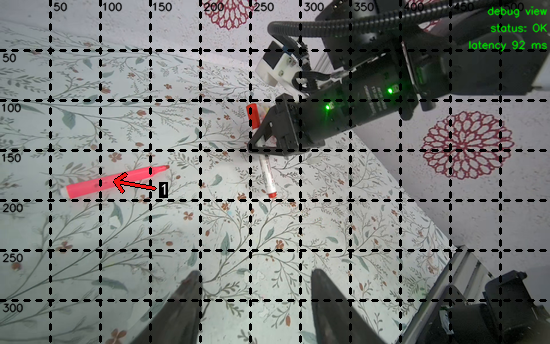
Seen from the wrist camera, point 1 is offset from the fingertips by 0.185m left.
